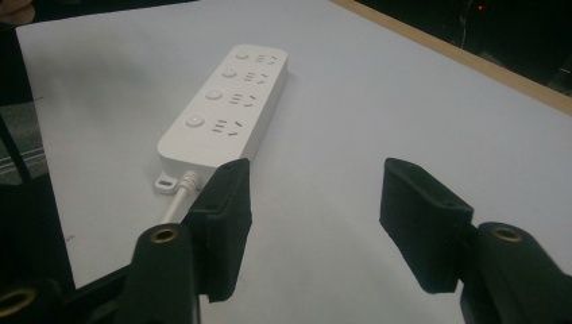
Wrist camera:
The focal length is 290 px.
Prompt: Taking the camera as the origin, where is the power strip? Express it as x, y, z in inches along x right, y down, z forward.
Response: (-2.3, -0.8, 9.5)

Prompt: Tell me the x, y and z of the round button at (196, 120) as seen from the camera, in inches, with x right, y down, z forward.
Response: (-3.0, -1.4, 9.9)

